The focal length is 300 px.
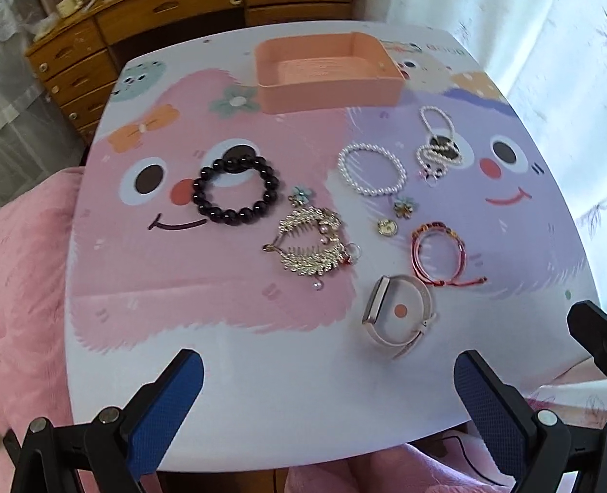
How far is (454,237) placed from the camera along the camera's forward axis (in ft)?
0.915

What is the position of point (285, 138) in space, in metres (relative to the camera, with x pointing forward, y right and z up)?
(0.331, -0.022, 0.126)

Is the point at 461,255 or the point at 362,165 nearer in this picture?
the point at 461,255

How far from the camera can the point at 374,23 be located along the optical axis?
45.7 centimetres

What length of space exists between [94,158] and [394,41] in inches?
20.74

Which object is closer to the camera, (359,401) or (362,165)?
(359,401)

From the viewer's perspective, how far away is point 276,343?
247 millimetres

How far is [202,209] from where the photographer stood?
286 millimetres

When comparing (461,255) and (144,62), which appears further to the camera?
(144,62)

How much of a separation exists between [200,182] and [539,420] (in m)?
0.324

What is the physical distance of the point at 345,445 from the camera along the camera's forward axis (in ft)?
0.696

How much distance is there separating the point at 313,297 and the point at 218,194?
0.483 feet

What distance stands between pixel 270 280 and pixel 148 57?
51.2 cm

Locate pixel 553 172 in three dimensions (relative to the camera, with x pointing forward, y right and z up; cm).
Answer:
(31.8, 36.8, 12.1)

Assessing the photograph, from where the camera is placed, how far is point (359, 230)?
0.935 ft

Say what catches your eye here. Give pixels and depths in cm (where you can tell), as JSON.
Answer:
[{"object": "pearl necklace", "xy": [436, 151]}, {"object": "gold hair comb", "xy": [310, 243], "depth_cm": 28.1}, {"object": "black bead bracelet", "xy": [236, 190]}, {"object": "pink watch", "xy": [399, 316], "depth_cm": 25.3}, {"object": "cartoon-print table", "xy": [230, 376], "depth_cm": 23.7}, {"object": "red bracelet", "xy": [437, 251]}]

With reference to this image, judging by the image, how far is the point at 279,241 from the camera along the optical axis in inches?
11.13

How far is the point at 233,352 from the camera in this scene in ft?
0.804
